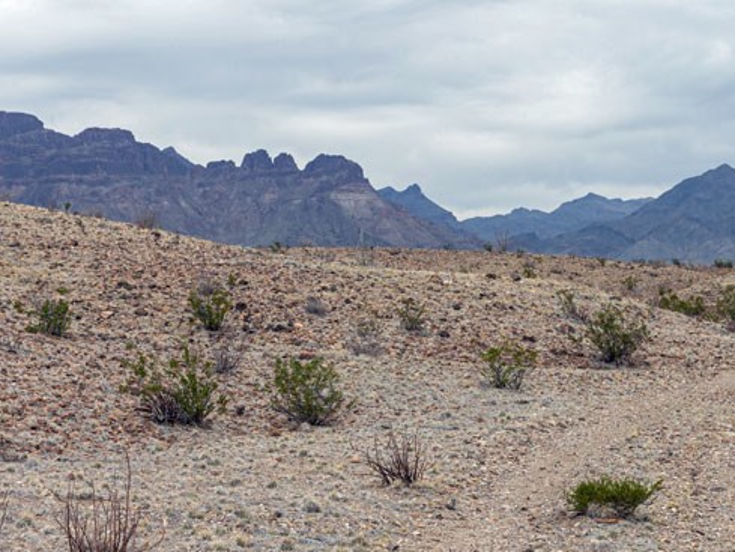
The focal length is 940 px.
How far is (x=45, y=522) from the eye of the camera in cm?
852

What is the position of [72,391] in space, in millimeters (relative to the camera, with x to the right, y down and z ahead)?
(-4089, 1631, 14019)

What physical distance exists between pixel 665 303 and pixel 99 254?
1705 cm

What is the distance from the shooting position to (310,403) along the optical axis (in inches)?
547

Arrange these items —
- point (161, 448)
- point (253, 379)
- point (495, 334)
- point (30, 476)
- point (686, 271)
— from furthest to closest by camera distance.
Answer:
point (686, 271) → point (495, 334) → point (253, 379) → point (161, 448) → point (30, 476)

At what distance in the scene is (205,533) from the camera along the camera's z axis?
847 centimetres

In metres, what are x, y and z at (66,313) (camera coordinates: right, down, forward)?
(-5.42, 0.69, 18.23)

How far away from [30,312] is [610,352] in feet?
38.0

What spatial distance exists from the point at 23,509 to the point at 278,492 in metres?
2.37

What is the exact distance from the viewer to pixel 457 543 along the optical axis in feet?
28.3

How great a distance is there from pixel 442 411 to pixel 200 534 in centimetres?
691

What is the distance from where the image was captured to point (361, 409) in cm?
1479

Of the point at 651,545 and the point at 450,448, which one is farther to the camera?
the point at 450,448

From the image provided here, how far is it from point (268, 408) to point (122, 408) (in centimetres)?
216

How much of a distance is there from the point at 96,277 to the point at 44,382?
8.24m

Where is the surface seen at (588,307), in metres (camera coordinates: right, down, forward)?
(5.95, 0.86, 24.88)

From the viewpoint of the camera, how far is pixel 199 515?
900 centimetres

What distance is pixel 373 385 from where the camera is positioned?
645 inches

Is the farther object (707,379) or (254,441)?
(707,379)

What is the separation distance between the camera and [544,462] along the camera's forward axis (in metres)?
11.8

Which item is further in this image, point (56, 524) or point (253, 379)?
point (253, 379)

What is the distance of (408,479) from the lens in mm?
10318

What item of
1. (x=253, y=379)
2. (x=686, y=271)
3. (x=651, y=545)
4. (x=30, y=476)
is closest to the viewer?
(x=651, y=545)
